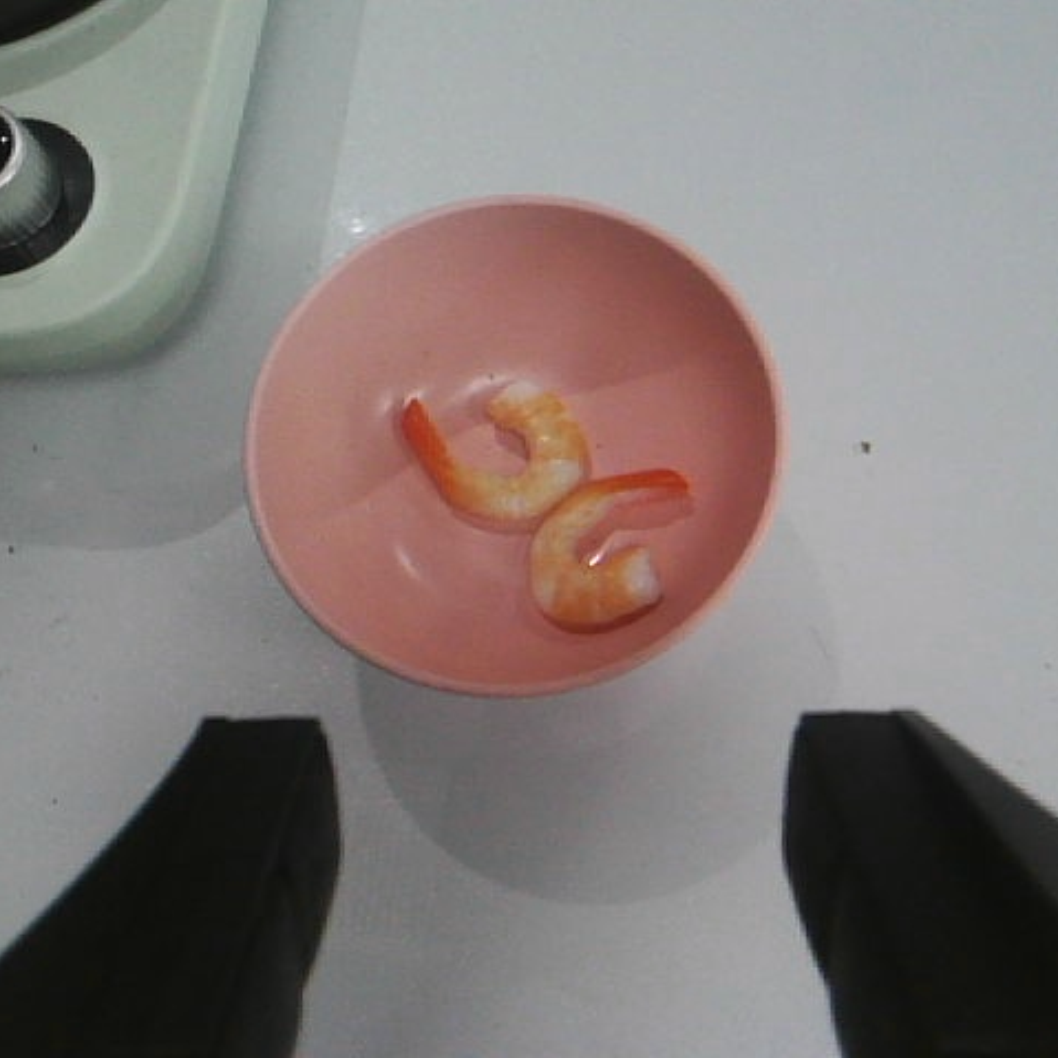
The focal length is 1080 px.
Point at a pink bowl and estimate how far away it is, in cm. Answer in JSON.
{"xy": [566, 297], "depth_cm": 30.9}
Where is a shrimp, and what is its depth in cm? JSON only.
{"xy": [584, 595], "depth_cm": 29.5}
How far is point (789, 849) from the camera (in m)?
0.111
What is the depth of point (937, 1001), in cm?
7.6
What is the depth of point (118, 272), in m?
0.292
